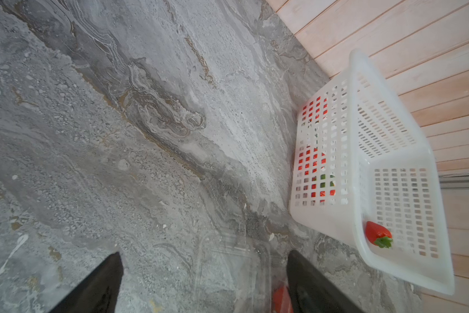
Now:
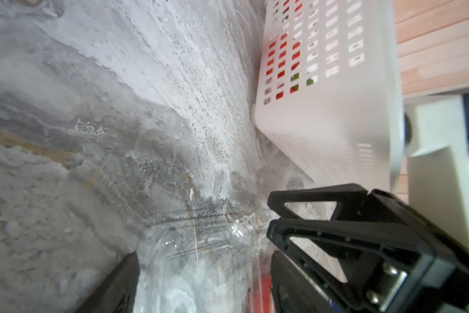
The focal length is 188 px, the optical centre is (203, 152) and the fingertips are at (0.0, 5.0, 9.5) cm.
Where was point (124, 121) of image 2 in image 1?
[219, 165]
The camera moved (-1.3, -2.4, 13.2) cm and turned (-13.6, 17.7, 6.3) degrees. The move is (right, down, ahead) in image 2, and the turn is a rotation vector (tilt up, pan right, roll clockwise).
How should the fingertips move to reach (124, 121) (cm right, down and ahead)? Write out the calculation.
Match in image 1: (219, 165)
Lens distortion: small
Without the rotation = (219, 165) rotated by (13.6, -17.7, -6.3) degrees = (159, 121)
Parallax in x = 159 − 124 = 35 px
Pixels from centre = 159 − 203 = -44 px
Depth = (focal length × move right − pixels from centre × move ahead) ÷ parallax = (188 × (-1.3) − (-44) × 13.2) ÷ 35 = (-244.4 − (-580.8)) ÷ 35 = 336.4 ÷ 35 = 9.6 cm
Right of the camera = (x − centre x) × depth ÷ focal length = (124 − 203) × 9.6 ÷ 188 = -4.0 cm
Down from the camera = (y − centre y) × depth ÷ focal length = (121 − 152) × 9.6 ÷ 188 = -1.6 cm
Offset = (right, down, depth) − fingertips = (-4.0, -1.6, 9.6) − (0.0, 5.0, 9.5) = (-4.0, -6.6, 0.1) cm
Between the fingers? no
